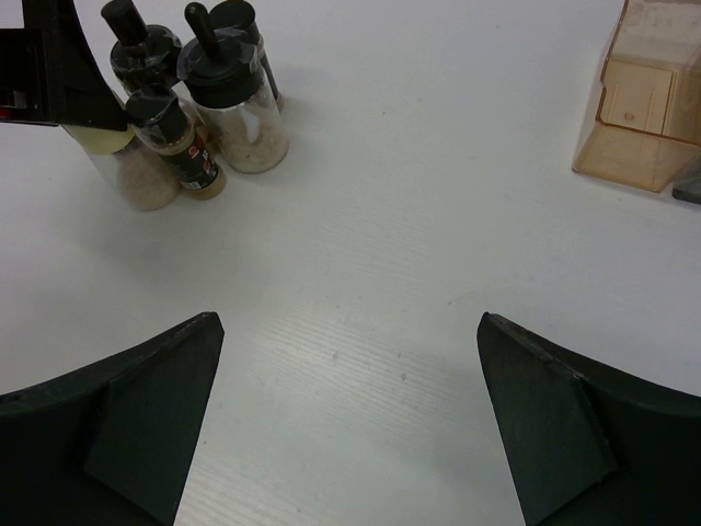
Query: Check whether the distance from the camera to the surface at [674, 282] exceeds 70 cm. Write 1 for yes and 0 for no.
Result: 0
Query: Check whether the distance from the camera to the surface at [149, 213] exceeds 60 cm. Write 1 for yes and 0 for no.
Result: 0
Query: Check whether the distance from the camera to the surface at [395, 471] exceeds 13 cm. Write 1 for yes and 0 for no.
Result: 1
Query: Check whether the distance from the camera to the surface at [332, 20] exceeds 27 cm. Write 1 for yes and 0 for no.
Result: 1
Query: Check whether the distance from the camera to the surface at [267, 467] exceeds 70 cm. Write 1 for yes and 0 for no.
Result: 0
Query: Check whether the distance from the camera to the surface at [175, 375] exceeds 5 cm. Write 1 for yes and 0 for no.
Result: 1
